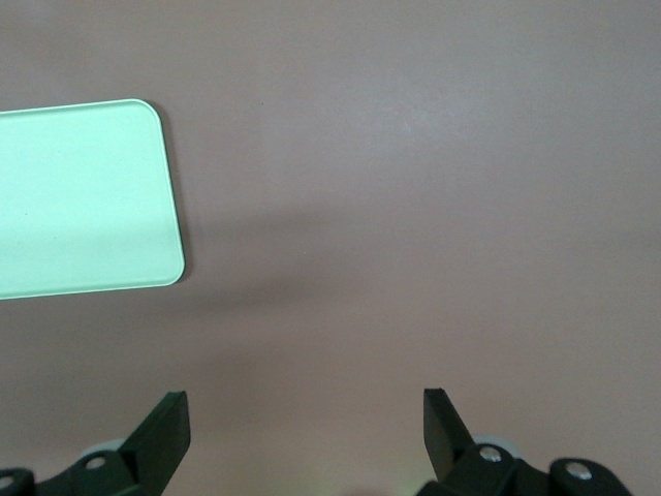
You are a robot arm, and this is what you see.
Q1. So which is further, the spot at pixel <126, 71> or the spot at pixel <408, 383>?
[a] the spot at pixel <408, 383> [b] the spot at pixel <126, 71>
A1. a

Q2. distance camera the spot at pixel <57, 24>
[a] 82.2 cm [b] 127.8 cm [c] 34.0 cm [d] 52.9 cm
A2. d

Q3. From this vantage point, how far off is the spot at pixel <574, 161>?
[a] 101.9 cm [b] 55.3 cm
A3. b

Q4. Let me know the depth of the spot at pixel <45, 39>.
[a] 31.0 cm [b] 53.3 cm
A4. b

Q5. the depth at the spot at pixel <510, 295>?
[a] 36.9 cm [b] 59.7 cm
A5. b

